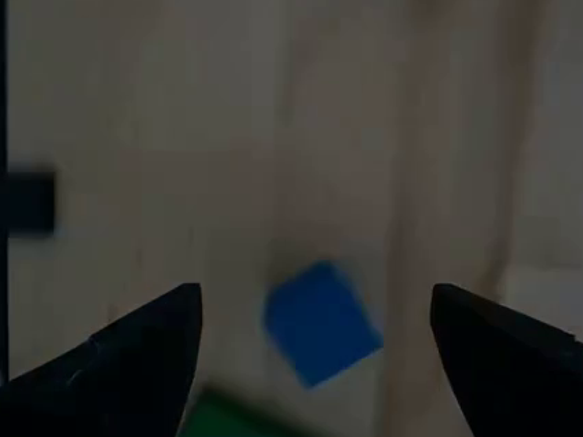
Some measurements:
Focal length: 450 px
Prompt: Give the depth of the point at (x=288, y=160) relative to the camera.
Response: about 6.9 in

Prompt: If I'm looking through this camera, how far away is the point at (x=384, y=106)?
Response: about 6.8 in

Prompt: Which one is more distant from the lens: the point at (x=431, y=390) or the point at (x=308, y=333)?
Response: the point at (x=431, y=390)

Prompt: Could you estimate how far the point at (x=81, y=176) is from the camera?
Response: about 6.9 in

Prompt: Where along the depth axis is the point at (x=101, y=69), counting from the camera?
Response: about 6.7 in

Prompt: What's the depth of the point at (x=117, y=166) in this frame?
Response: about 6.9 in

